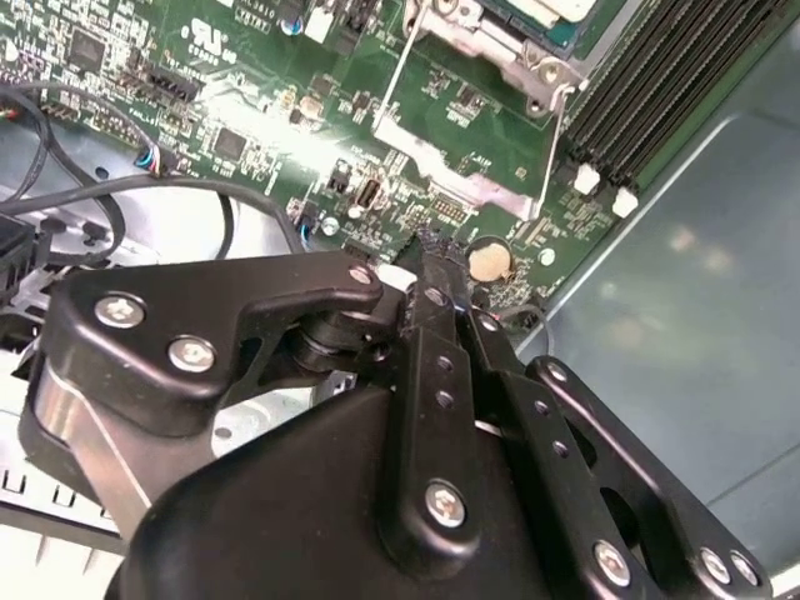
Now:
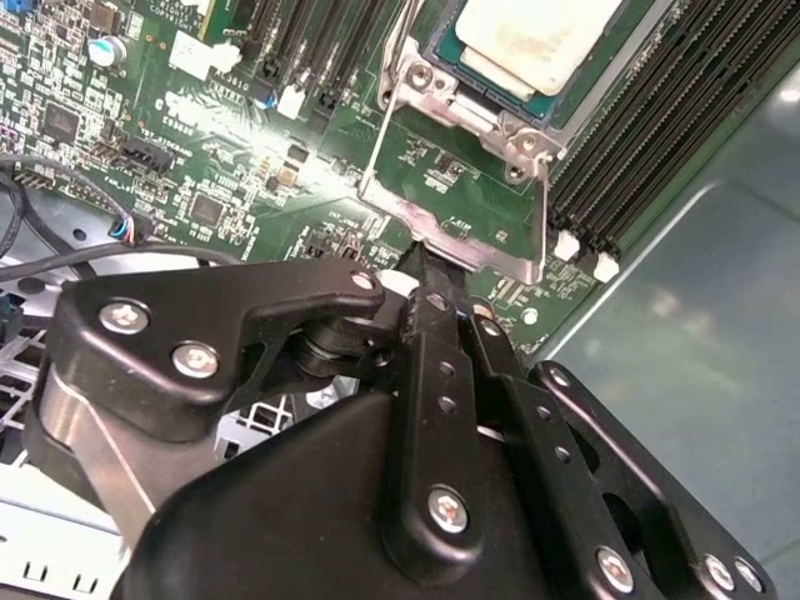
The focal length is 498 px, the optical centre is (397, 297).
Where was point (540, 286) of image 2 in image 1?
[558, 226]
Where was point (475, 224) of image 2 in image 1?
[495, 160]
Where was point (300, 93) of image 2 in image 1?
[328, 15]
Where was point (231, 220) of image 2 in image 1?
[254, 155]
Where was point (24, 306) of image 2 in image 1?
[47, 244]
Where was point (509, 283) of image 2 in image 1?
[526, 224]
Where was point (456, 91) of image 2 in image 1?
[481, 18]
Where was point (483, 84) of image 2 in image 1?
[507, 10]
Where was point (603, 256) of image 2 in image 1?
[622, 191]
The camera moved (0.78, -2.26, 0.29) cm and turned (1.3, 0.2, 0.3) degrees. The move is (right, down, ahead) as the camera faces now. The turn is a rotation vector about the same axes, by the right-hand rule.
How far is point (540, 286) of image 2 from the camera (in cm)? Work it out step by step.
Match in image 1: (558, 226)
Lens distortion: small
Corrected for the turn = (558, 226) rotated by (-1.3, -0.2, -0.3) degrees = (555, 237)
Shift in y = 237 - 286 = -49 px
Pixels from centre = 237 - 297 = -60 px
Depth = (focal length * move down - pixels from centre * move ahead) / shift = (498 * (-2.26) - (-60) * 0.29) / (-49) = (-1125.48 - (-17.4)) / (-49) = -1108.08 / (-49) = 22.6 cm
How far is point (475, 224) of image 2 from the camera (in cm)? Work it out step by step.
Match in image 1: (495, 160)
Lens distortion: small
Corrected for the turn = (495, 160) rotated by (-1.3, -0.2, -0.3) degrees = (492, 172)
Shift in y = 172 - 224 = -52 px
Pixels from centre = 172 - 297 = -125 px
Depth = (focal length * move down - pixels from centre * move ahead) / shift = (498 * (-2.26) - (-125) * 0.29) / (-52) = (-1125.48 - (-36.25)) / (-52) = -1089.23 / (-52) = 20.9 cm
